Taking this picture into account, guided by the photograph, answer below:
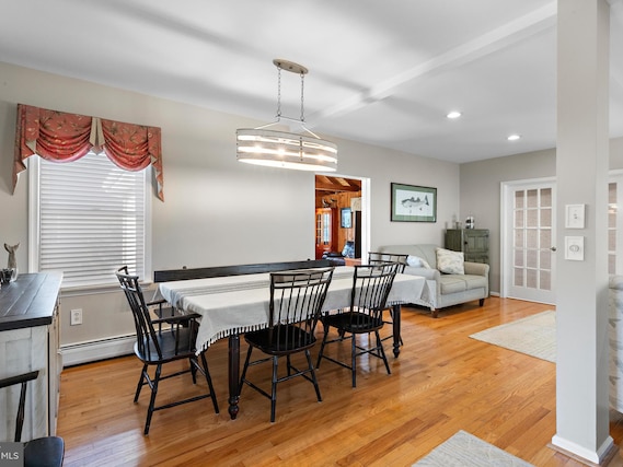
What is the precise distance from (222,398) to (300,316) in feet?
2.60

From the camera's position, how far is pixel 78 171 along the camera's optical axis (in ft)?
9.53

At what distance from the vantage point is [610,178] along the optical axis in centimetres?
488

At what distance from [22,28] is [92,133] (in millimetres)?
848

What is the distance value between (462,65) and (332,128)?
1989 millimetres

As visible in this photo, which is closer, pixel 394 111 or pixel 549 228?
pixel 394 111

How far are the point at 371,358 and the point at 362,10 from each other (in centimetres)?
272

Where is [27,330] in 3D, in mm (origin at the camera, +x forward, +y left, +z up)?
(1237, 1070, -367)

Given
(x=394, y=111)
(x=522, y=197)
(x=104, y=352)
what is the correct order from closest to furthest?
(x=104, y=352), (x=394, y=111), (x=522, y=197)

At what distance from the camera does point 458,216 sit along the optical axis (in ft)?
21.3

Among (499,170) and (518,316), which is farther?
(499,170)

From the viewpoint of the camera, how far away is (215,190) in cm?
358

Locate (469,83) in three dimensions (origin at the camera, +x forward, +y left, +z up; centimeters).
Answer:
(297, -134, 128)

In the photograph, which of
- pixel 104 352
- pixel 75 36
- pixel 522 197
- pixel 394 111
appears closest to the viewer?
pixel 75 36

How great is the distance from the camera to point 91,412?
2.13 metres

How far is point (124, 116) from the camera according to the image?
3059 mm

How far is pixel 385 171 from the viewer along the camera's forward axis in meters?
5.31

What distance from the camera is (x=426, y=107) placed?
11.5 feet

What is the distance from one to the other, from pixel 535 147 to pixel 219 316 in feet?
17.7

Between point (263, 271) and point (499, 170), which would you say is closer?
point (263, 271)

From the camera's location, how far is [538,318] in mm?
4510

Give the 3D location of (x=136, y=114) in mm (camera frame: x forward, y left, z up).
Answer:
(3123, 1648, 1119)

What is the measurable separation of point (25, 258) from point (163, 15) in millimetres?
2168
